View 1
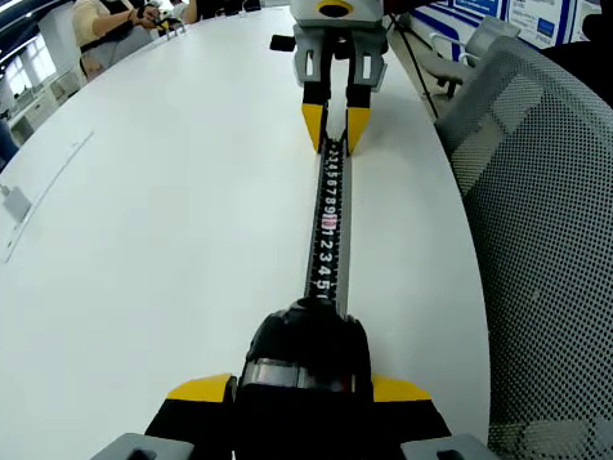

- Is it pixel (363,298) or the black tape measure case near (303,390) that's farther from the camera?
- pixel (363,298)
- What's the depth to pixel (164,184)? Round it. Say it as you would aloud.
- ten inches
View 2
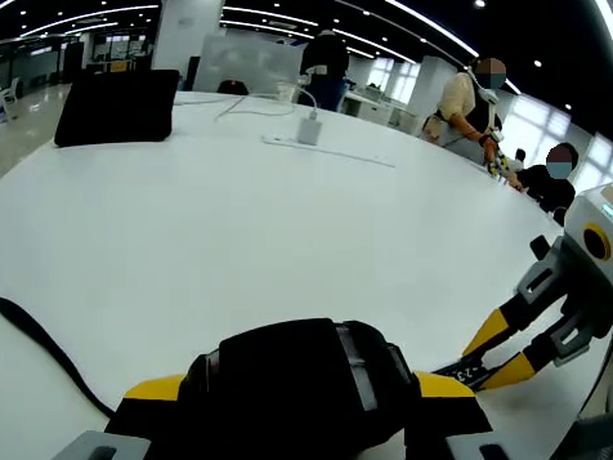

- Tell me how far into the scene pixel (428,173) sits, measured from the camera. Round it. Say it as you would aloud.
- twenty-six inches
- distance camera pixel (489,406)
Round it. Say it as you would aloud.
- six inches
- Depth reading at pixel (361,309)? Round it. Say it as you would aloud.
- eight inches
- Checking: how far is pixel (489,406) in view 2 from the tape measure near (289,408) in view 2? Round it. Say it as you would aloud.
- eight inches
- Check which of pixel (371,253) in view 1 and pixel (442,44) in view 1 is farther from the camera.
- pixel (442,44) in view 1
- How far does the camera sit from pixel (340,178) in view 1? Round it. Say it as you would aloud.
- nine inches
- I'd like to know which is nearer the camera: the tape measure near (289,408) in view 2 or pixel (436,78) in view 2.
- the tape measure near (289,408) in view 2
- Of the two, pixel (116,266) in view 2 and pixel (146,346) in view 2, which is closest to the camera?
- pixel (146,346) in view 2
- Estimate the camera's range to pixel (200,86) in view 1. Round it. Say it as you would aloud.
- seventeen inches
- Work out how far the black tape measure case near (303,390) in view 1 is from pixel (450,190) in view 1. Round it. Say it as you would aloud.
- nine inches
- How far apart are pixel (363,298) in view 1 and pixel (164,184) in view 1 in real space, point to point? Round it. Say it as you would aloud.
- nine inches
